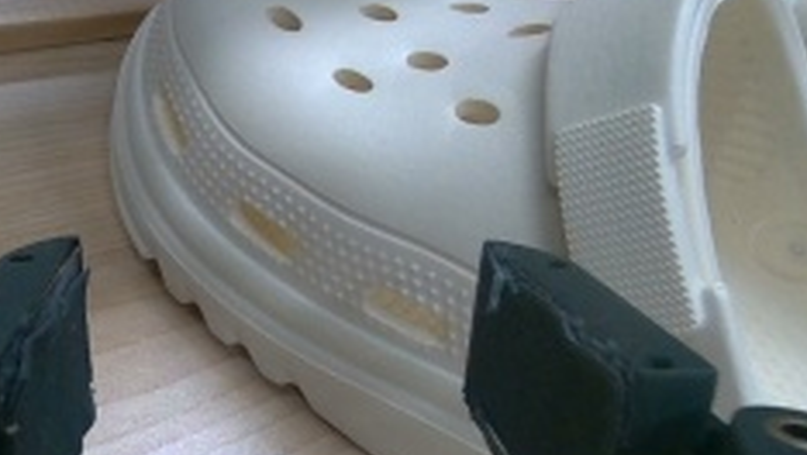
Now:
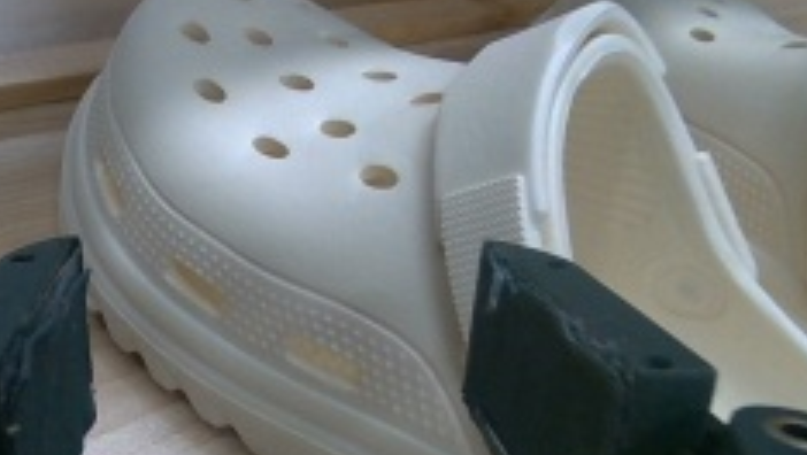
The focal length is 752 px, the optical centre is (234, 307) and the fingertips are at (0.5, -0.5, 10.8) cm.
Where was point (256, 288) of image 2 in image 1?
[335, 233]
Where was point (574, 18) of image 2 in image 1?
out of view
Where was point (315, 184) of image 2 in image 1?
[405, 120]
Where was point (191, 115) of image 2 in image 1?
[264, 44]
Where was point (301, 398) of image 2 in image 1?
[379, 353]
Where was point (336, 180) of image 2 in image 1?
[428, 116]
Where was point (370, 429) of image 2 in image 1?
[453, 388]
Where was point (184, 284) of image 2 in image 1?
[252, 228]
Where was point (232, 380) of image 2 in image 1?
[300, 334]
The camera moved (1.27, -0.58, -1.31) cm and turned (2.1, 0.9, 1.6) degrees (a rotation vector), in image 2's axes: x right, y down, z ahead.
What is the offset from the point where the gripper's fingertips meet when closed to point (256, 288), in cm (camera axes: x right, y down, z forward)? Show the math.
In image 1: (335, 233)
Lens distortion: small
With the camera's turn undone = (335, 233) rotated by (-2.1, -0.9, -1.6) degrees = (321, 258)
Disparity in x = 321 - 256 = 65 px
Pixels from centre = 321 - 234 = 87 px
Depth = (focal length · move right - pixels from centre · move ahead) / disparity = (752 · 1.27 - 87 · (-1.31)) / 65 = (955.04 - (-113.97)) / 65 = 1069.01 / 65 = 16.4 cm
Right of the camera = (x - centre x) · depth / focal length = (256 - 234) · 16.4 / 752 = 0.5 cm
Down from the camera = (y - centre y) · depth / focal length = (288 - 307) · 16.4 / 752 = -0.4 cm
From the fingertips = (right, down, depth) - fingertips = (0.5, -0.4, 16.4) - (0.5, -0.5, 10.8) = (0.0, 0.1, 5.6) cm
Between the fingers? no
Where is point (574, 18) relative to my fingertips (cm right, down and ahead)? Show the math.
In image 1: out of view, so can't triangulate
Depth by eye ≈ 14.5 cm
Right of the camera = (x - centre x) · depth / focal length = (574 - 234) · 14.5 / 752 = 6.6 cm
Down from the camera = (y - centre y) · depth / focal length = (18 - 307) · 14.5 / 752 = -5.6 cm
From the fingertips = (right, down, depth) - fingertips = (6.6, -5.6, 14.5) - (0.5, -0.5, 10.8) = (6.1, -5.1, 3.7) cm
Between the fingers? no
